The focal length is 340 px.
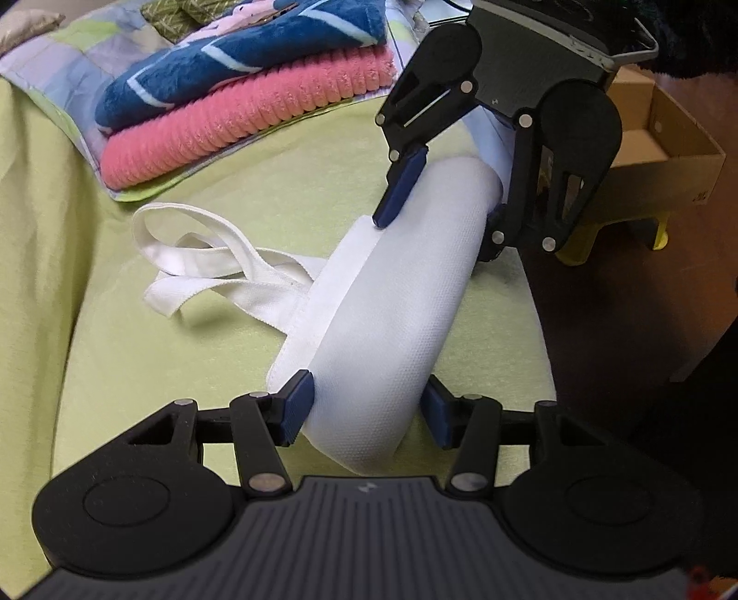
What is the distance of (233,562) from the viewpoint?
38mm

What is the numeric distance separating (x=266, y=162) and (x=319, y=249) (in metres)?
0.197

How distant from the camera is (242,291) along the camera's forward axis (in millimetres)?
224

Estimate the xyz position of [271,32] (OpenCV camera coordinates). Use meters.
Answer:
(-0.119, -0.320, 0.302)

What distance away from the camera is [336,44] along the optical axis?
0.312m

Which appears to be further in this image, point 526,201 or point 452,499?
point 526,201

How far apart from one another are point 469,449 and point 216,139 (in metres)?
0.479

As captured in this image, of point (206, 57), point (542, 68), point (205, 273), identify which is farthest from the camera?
point (206, 57)

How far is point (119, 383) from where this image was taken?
0.904ft

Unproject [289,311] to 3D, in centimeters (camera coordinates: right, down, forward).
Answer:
(-5.3, 0.4, 21.7)

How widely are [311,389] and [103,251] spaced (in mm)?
536

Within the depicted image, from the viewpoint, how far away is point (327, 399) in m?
0.143

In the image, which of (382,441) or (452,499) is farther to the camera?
(382,441)

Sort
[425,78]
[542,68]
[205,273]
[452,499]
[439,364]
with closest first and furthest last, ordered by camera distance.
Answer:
[452,499]
[542,68]
[425,78]
[439,364]
[205,273]

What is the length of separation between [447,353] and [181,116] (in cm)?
46.2

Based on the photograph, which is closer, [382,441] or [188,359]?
[382,441]

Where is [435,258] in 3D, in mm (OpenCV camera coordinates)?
(29, -22, 159)

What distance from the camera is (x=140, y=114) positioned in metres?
0.379

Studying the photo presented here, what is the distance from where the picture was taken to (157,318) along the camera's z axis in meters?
0.297

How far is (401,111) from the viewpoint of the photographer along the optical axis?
16.4 centimetres

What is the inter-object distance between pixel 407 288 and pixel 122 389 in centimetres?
29.8

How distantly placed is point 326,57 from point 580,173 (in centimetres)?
35.3

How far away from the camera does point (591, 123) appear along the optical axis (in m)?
0.109
